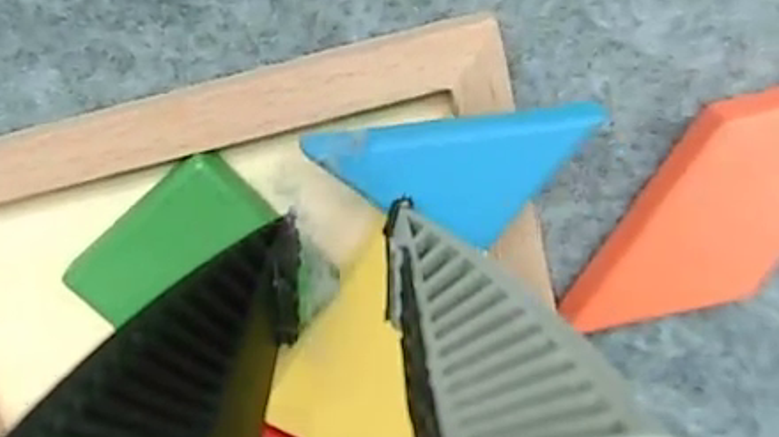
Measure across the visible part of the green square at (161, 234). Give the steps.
True size ~ 3.6 cm
Edge pixels: (78, 293), (241, 180)
Size in pixels = sqrt((241 - 78)**2 + (293 - 180)**2) = 198 px
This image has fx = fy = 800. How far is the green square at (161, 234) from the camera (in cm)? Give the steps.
Depth = focal length * true size / size in pixels = 800 * 3.6 / 198 = 14.5 cm
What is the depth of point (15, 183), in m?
0.137
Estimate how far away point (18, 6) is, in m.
0.137
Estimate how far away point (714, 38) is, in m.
0.139
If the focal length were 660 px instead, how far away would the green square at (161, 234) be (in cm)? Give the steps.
Depth = focal length * true size / size in pixels = 660 * 3.6 / 198 = 12.0 cm
